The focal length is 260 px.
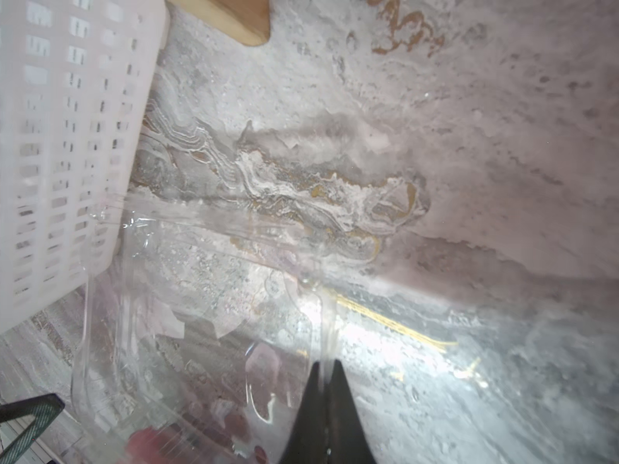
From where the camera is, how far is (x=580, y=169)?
3.28 inches

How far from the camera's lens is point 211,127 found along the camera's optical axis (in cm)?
15.4

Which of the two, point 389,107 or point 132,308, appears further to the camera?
point 132,308

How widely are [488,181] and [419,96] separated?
41 millimetres

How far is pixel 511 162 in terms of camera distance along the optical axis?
0.092m

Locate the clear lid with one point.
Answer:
(200, 306)

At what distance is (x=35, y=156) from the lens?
0.409ft

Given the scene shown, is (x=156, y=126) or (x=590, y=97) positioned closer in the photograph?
(x=590, y=97)

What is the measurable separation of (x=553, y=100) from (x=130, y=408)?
372 mm

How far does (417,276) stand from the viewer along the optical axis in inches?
4.53

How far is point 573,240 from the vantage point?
0.088m

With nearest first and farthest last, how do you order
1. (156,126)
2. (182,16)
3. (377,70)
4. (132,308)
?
(377,70) < (182,16) < (156,126) < (132,308)

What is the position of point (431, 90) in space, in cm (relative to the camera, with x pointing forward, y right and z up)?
(9.9, 4.8, 5.2)

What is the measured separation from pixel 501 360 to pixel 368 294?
60 millimetres

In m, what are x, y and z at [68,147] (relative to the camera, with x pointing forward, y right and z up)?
(0.136, -0.120, 0.039)

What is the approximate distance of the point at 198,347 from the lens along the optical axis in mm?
198

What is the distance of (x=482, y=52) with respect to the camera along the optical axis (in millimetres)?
90

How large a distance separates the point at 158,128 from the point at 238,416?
19.2 cm
